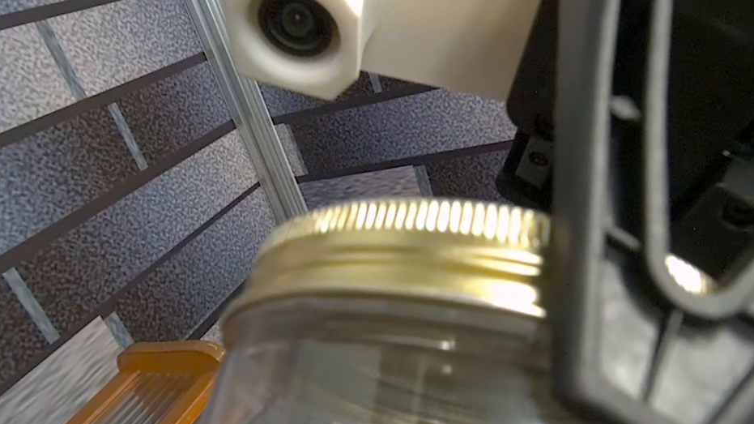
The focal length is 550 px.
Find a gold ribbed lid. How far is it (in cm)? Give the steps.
Position in the image: (423, 248)
Endpoints: (389, 296), (391, 199)
Size in pixels = sqrt((391 - 389)**2 + (296 - 199)**2) = 97 px
Actual size ~ 1.1 cm
Depth = focal length * actual size / size in pixels = 550 * 1.1 / 97 = 6.2 cm
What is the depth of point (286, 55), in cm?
12.6
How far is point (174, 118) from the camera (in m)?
0.646
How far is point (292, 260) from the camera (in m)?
0.063
